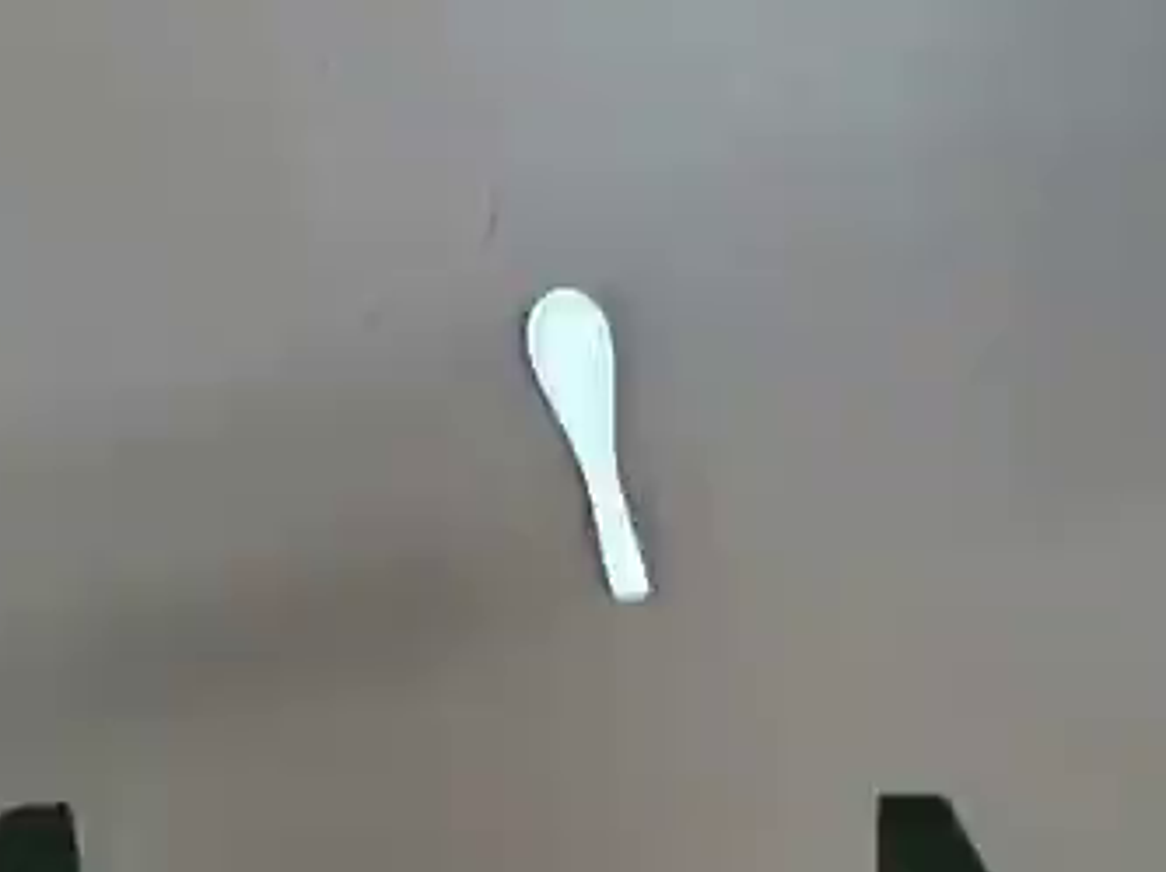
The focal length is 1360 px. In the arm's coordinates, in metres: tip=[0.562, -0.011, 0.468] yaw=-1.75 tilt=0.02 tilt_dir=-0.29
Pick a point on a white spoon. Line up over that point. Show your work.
White spoon: at (572, 344)
Spot straight below the gripper: (547, 358)
Error right in the image: about 0.011 m
Error up in the image: about 0.006 m
Image right, in the arm's axes = (cos(yaw), sin(yaw)) = (cos(-1.75), sin(-1.75)) = (-0.178, -0.984)
Image up, in the arm's axes = (-sin(yaw), cos(yaw)) = (0.984, -0.178)
Move = error right * image right + error up * image up = 0.011 * (-0.178, -0.984) + 0.006 * (0.984, -0.178) = (0.004, -0.012) m
Goal = tip + move = (0.562, -0.011) + (0.004, -0.012) = (0.566, -0.023) m
Length of the move = sqrt(0.004^2 + (-0.012)^2) = 0.013 m
Lined up to begin with (within 0.02 m)? 0.013 < 0.02, so yes
